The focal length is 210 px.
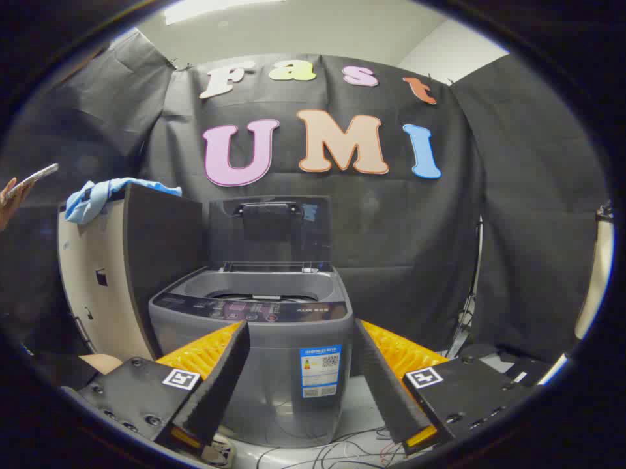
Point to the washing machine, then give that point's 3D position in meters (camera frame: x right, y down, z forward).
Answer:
(256, 339), at (-0.078, 0.167, 0.258)

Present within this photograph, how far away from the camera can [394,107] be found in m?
0.739

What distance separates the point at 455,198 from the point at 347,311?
2.543 ft

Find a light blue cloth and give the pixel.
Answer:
(96, 196)

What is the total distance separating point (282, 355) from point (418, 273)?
0.660 meters

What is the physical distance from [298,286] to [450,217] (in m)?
0.690

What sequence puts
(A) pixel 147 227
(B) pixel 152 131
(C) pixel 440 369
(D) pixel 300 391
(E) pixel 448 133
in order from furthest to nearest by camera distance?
(E) pixel 448 133 > (B) pixel 152 131 > (A) pixel 147 227 > (D) pixel 300 391 > (C) pixel 440 369

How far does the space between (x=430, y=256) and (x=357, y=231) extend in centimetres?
32.3

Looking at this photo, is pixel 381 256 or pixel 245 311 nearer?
pixel 245 311

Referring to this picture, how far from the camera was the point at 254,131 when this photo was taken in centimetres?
69.1

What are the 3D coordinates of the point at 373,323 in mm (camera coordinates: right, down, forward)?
(232, 384, 724)

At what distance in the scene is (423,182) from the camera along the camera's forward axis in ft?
2.436

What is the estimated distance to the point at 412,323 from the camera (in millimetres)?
741

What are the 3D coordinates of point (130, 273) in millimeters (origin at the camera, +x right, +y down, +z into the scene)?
(-319, 73, 265)

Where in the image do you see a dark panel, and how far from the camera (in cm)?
(161,254), 37.1 cm

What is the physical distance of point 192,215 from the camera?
526 millimetres

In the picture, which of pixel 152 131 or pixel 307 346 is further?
pixel 152 131

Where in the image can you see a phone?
[42,173]

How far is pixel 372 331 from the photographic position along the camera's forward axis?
0.126m

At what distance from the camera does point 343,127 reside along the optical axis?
2.337 ft

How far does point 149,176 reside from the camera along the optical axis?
642 millimetres

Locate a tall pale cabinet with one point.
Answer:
(93,286)
